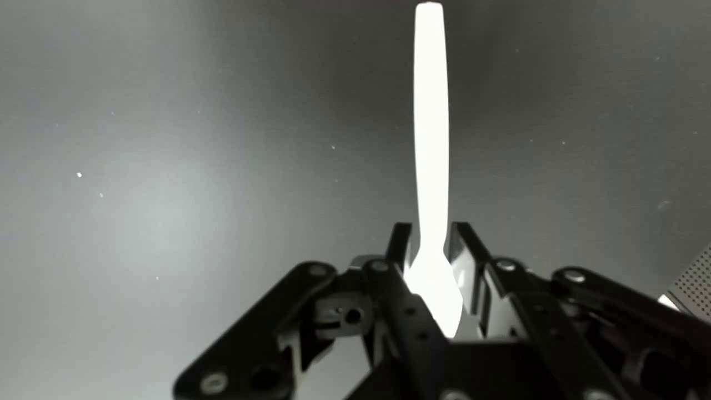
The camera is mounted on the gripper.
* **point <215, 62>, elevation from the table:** 0.0cm
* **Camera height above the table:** 20.4cm
